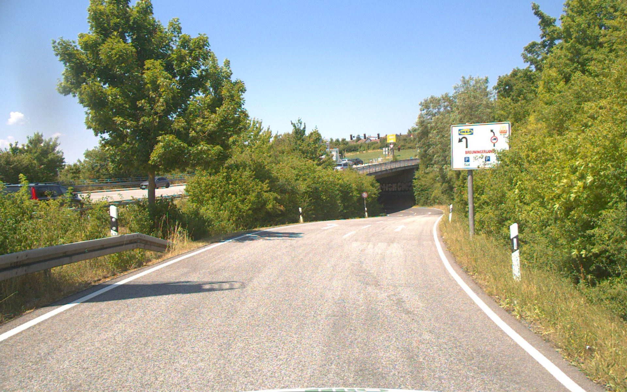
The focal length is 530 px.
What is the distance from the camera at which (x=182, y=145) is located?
1495 centimetres

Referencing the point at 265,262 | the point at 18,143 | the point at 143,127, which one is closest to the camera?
the point at 265,262

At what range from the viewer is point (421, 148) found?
55416mm

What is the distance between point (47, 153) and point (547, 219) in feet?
197

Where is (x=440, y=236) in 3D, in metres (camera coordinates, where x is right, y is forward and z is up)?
(4.54, 19.63, -1.57)

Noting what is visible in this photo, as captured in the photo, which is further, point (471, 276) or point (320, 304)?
point (471, 276)

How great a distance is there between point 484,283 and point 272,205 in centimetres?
1794

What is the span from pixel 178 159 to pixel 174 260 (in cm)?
564

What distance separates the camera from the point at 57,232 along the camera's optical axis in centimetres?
1046

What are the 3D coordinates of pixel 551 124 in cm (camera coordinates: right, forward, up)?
(594, 1345, 165)

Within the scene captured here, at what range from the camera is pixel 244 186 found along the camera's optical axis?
83.3ft

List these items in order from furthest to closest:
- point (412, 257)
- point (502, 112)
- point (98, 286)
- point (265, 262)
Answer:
point (502, 112), point (412, 257), point (265, 262), point (98, 286)

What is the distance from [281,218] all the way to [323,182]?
33.7 feet

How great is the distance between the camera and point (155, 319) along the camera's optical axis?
20.2ft

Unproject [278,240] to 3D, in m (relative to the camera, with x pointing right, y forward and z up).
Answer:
(-1.23, 15.99, -1.38)

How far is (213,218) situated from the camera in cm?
2162

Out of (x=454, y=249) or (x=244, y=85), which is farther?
(x=244, y=85)

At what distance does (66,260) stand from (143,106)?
27.8 feet

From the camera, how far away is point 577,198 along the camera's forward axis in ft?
26.3

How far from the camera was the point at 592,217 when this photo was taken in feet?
25.7

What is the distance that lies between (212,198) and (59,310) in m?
18.5

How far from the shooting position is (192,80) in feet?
56.9

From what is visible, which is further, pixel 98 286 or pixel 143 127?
pixel 143 127
